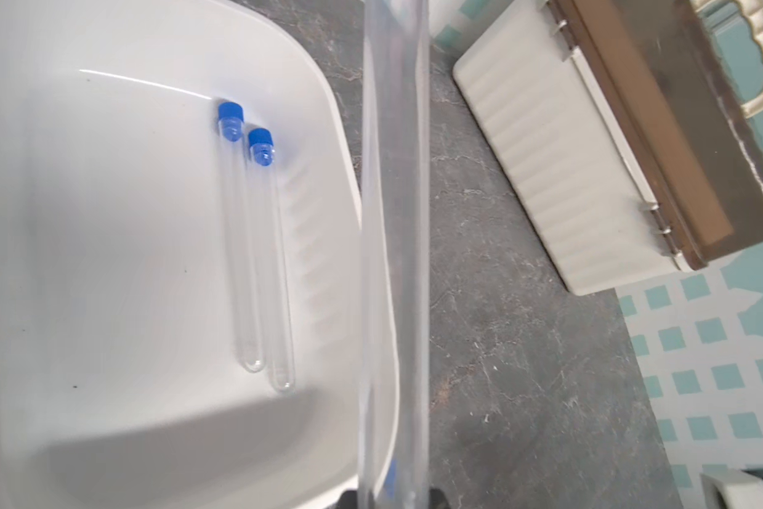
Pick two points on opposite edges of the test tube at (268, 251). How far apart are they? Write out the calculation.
Real size ~ 16.0 cm
Opposite edges: (260, 128), (278, 390)
Size in pixels = sqrt((278 - 260)**2 + (390 - 128)**2) = 263 px
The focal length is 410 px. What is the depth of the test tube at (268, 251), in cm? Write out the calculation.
Distance from the camera = focal length * real size / size in pixels = 410 * 16.0 / 263 = 24.9 cm
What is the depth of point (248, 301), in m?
0.246
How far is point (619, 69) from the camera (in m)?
0.402
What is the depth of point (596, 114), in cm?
41.4
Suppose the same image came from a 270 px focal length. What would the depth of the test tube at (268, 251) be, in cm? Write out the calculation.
Distance from the camera = focal length * real size / size in pixels = 270 * 16.0 / 263 = 16.4 cm
